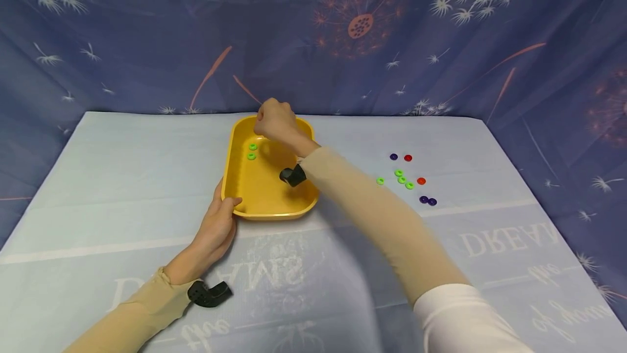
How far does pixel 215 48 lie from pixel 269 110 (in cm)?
15.3

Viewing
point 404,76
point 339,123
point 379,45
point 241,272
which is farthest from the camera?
point 339,123

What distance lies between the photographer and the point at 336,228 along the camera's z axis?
431mm

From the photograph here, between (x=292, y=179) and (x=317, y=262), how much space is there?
0.169 m

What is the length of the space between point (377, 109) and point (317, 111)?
160mm

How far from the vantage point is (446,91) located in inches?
22.50

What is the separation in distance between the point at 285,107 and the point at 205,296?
332mm

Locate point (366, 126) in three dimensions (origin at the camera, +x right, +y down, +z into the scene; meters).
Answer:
(0.140, -0.146, 0.586)

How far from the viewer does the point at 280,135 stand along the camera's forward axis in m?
0.334

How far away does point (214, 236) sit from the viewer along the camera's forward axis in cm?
32.2

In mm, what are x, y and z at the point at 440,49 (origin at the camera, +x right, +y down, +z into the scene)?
(250, -276, 444)

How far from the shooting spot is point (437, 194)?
489 mm

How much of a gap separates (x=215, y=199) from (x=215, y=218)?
0.146ft

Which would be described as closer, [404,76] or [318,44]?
[318,44]

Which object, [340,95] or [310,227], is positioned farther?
[340,95]

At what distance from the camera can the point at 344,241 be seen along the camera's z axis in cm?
42.3

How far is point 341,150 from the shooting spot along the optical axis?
543mm

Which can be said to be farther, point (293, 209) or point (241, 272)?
point (293, 209)

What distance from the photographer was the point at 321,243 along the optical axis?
413 millimetres

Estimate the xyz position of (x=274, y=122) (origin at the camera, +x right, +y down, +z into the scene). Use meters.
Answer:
(-0.057, -0.091, 0.343)

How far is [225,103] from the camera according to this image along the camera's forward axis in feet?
1.667

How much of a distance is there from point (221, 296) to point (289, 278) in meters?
0.104

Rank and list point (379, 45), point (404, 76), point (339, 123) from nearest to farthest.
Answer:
point (379, 45)
point (404, 76)
point (339, 123)
